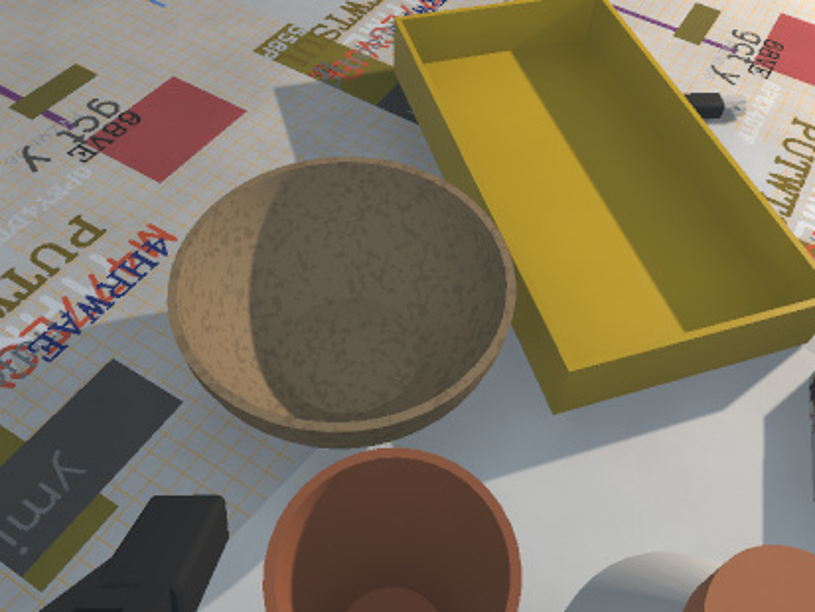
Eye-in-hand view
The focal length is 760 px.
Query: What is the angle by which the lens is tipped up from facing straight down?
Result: 36°
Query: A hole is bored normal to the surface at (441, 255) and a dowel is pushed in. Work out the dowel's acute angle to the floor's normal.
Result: 58°
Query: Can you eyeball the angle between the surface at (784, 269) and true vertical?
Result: 0°
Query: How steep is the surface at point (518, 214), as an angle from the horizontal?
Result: 0°
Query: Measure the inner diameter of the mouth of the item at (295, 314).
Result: 13 centimetres
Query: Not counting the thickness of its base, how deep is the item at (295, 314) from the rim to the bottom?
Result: 6 centimetres
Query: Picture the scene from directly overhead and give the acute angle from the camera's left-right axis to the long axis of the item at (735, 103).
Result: 4°
